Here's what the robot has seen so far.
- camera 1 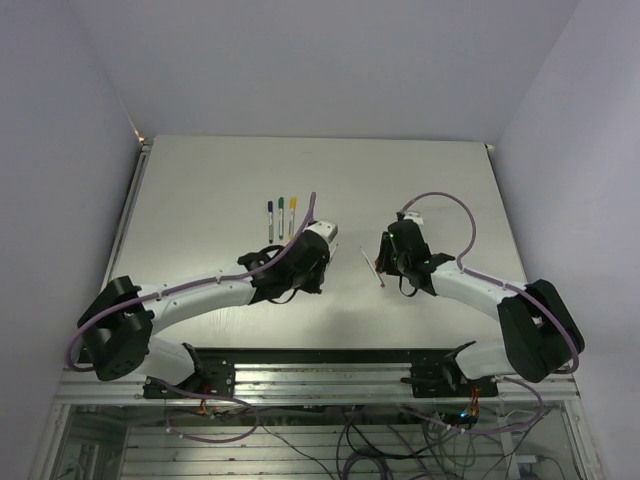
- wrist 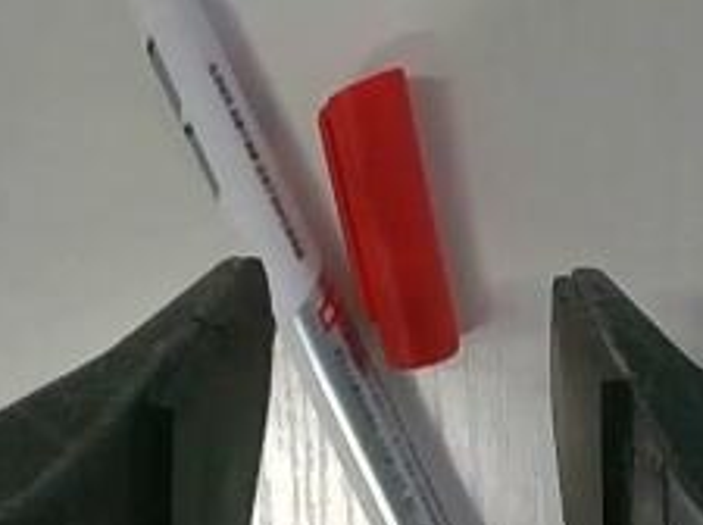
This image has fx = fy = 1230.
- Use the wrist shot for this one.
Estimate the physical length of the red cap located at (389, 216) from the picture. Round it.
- 4 cm
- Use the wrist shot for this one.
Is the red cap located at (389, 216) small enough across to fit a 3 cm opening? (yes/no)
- yes
